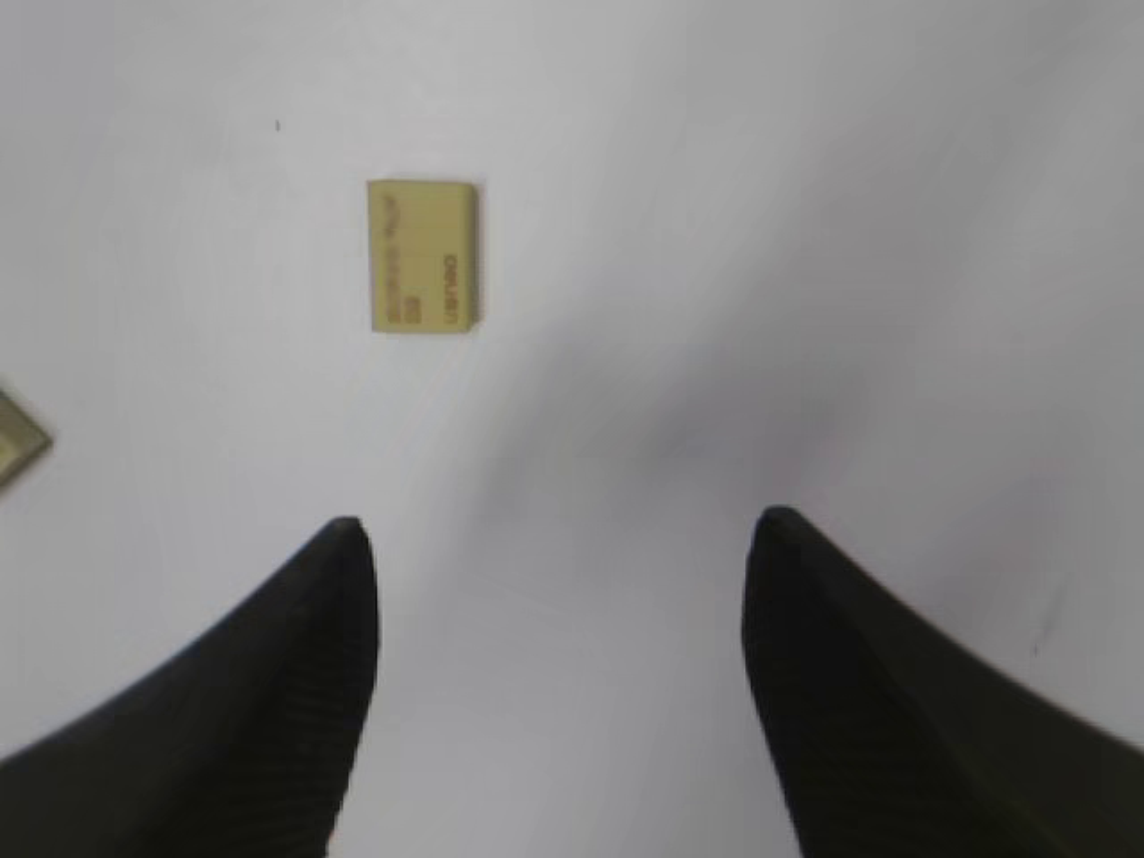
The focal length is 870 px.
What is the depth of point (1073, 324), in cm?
19.8
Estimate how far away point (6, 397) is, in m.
0.201
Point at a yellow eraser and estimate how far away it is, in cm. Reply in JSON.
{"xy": [422, 222], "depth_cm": 18.3}
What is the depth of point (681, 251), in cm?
19.4
